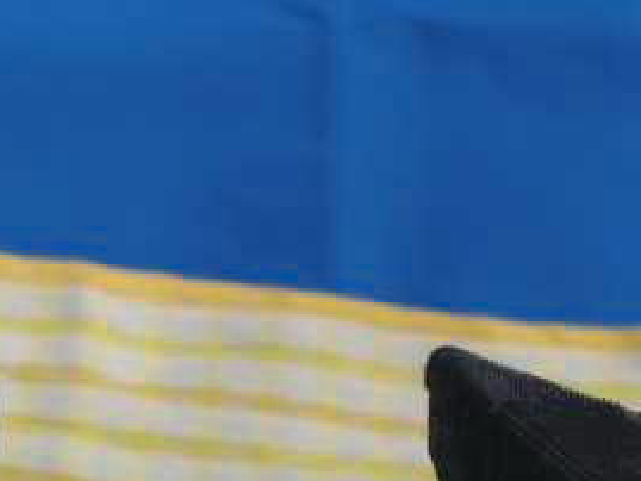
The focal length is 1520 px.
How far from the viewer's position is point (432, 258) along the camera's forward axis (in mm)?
363

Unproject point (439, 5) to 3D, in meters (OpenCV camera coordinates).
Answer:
(0.031, -0.062, 0.409)

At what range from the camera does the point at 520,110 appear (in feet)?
1.291

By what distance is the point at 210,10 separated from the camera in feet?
1.297

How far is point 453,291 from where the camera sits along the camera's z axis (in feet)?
1.178

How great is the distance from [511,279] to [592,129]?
0.176ft

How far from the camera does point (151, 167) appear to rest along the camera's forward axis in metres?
0.365

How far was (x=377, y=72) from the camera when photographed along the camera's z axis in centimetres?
39.3

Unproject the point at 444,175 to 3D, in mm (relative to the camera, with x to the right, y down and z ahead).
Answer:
(30, -16, 378)

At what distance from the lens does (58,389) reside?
32.4 cm

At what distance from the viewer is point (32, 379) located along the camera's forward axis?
1.065 feet

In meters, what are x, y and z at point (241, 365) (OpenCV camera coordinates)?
(-0.017, 0.028, 0.334)

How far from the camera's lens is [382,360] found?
1.119 ft

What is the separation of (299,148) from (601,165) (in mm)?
77

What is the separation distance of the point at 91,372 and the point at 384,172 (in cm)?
9.3

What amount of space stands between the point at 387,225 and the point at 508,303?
0.034 meters

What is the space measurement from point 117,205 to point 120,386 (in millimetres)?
51
